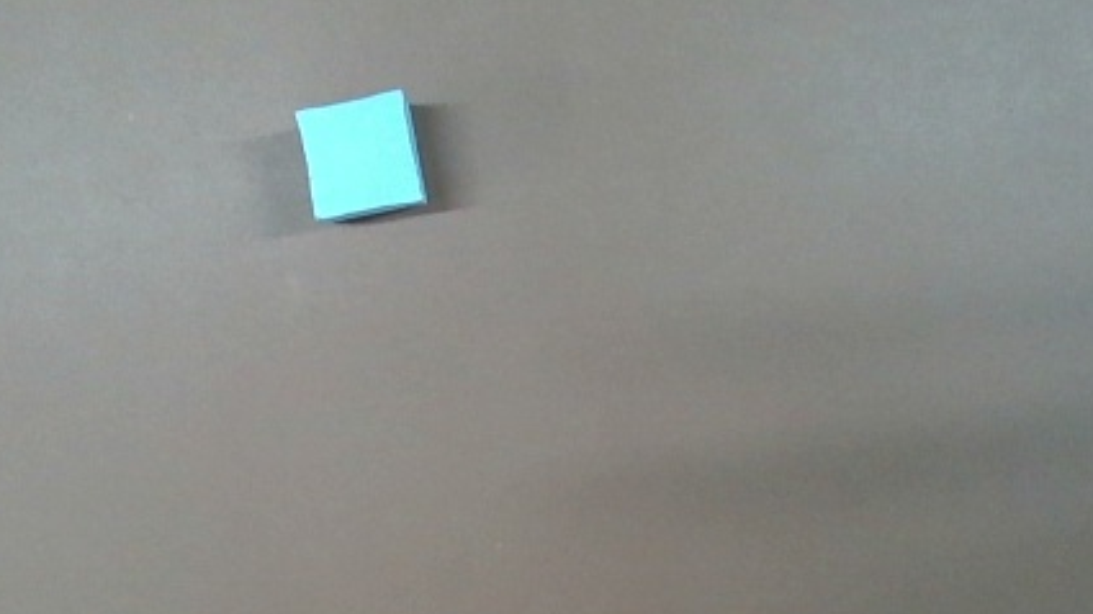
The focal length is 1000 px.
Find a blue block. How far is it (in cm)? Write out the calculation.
Location: (356, 142)
Endpoints: (351, 100), (372, 212)
Size in pixels = sqrt((372 - 351)**2 + (212 - 100)**2) = 114 px
Physical size ~ 5.9 cm
Depth = focal length * physical size / size in pixels = 1000 * 5.9 / 114 = 51.8 cm
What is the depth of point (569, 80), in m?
0.58
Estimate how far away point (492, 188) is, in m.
0.60
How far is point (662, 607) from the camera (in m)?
0.64
